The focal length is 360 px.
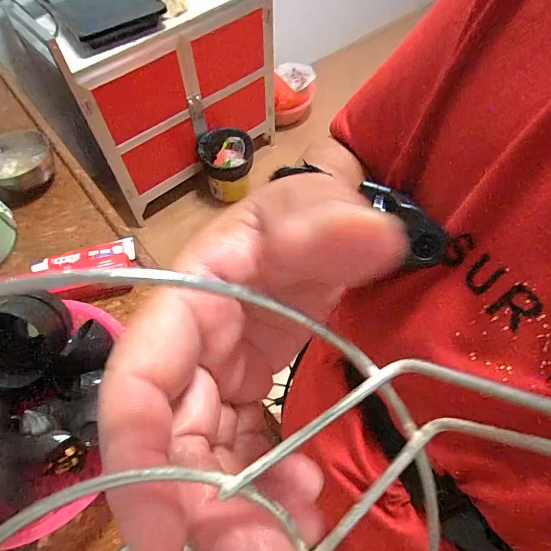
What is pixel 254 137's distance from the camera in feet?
5.47

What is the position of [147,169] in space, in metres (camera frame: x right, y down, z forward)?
(-0.495, -0.395, 1.387)

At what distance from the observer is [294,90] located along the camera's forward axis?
1751 millimetres

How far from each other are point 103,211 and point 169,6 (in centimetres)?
83.4

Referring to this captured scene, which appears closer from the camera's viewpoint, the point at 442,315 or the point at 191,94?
the point at 442,315

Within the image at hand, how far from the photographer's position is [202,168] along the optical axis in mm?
1549

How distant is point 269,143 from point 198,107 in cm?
48.3

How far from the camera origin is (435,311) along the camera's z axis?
0.19 metres

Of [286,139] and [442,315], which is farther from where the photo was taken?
[286,139]

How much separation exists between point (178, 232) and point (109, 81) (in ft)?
2.23

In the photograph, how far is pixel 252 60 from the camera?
143.5cm

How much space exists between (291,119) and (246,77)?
15.87 inches

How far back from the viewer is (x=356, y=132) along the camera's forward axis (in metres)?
0.28

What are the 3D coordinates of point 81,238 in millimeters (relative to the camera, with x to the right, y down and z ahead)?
(-334, -60, 607)

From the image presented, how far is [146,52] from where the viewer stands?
1124 mm

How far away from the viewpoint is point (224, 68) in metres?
1.36

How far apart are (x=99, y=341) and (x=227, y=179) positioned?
1.11 m

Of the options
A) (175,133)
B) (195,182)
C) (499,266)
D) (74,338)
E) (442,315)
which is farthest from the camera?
(195,182)

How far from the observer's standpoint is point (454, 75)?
18.9 cm

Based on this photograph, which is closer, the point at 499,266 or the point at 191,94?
the point at 499,266

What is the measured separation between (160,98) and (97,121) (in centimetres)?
22.6

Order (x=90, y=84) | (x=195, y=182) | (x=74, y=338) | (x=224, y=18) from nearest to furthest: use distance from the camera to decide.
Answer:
(x=74, y=338), (x=90, y=84), (x=224, y=18), (x=195, y=182)

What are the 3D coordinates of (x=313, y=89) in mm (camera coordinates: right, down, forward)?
(173, -892, 1846)
